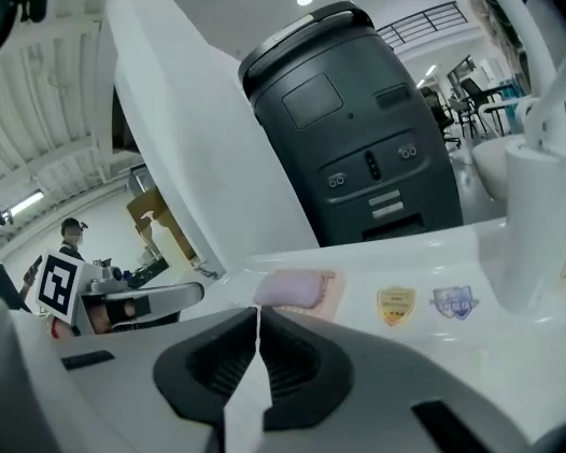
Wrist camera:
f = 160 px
Prompt: What depth does the camera see the soap dish at <331, 294> at? Use m.
Response: Looks like 0.180 m.

Prompt: Would the spot at <369, 235> be farther from the viewpoint than the spot at <245, 139>?
Response: yep

Prompt: what depth is the spot at <285, 266> at
Use m.
Response: It's 0.277 m away.

Prompt: If I'm looking through this camera, how far away is the spot at <387, 244>? Use m.
Response: Somewhere near 0.182 m.

Prompt: Say the depth of the spot at <216, 330>. Use m.
Response: 0.070 m, roughly.

